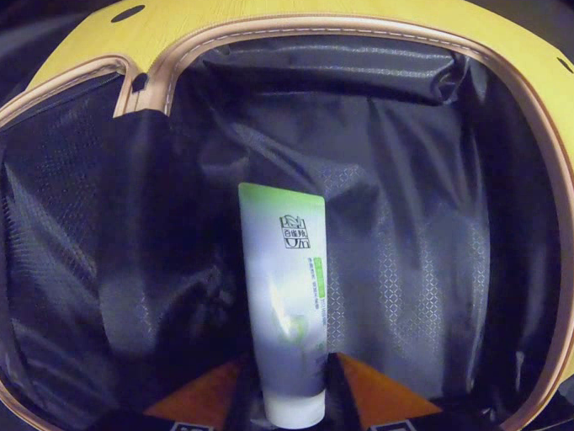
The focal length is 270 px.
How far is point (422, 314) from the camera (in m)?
0.18
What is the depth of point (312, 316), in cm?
11.2
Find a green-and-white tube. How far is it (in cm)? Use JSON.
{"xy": [284, 288], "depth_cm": 10.8}
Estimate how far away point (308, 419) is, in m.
0.12
